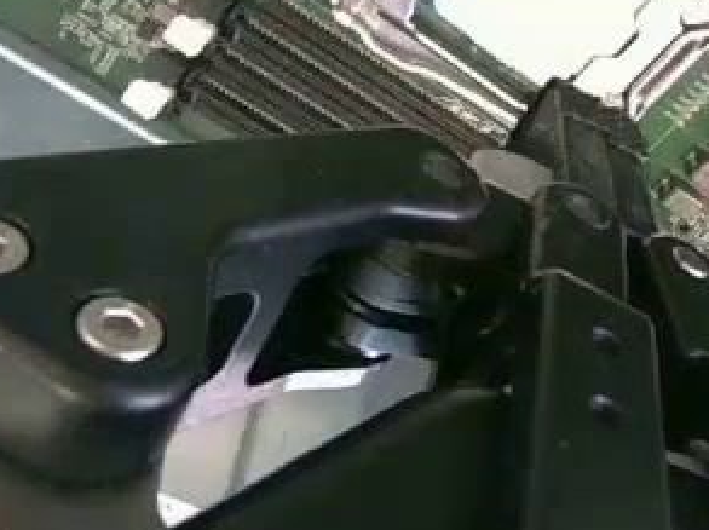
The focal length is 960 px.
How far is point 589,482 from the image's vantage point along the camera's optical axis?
0.246ft

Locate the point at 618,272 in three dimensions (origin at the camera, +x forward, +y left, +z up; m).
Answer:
(0.116, -0.033, -0.001)

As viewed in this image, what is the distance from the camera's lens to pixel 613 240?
122 millimetres

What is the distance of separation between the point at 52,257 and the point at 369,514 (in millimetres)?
32

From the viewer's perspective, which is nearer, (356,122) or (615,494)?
(615,494)

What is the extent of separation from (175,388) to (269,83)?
0.18 metres

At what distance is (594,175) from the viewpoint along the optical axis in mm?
139

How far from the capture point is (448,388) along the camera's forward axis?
92mm

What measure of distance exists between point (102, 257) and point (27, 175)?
1.1 cm

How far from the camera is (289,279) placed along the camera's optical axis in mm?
102

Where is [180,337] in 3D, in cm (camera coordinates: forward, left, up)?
(7.9, 1.3, -0.6)

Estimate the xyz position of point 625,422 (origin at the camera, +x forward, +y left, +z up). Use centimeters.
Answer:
(8.4, -2.4, -1.4)

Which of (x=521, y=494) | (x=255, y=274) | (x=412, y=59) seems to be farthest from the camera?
(x=412, y=59)

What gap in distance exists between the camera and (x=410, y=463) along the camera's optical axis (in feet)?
0.26

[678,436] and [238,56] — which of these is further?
[238,56]

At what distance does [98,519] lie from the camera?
75mm

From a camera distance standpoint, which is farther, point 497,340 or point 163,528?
point 497,340

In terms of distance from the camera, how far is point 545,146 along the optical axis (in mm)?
148

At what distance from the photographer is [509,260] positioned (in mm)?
117

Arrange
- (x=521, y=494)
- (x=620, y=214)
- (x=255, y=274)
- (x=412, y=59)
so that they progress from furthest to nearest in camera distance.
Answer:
(x=412, y=59)
(x=620, y=214)
(x=255, y=274)
(x=521, y=494)

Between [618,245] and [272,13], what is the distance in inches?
5.38

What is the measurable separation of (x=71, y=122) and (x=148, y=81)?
0.02 metres

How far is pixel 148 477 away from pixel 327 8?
0.17 metres
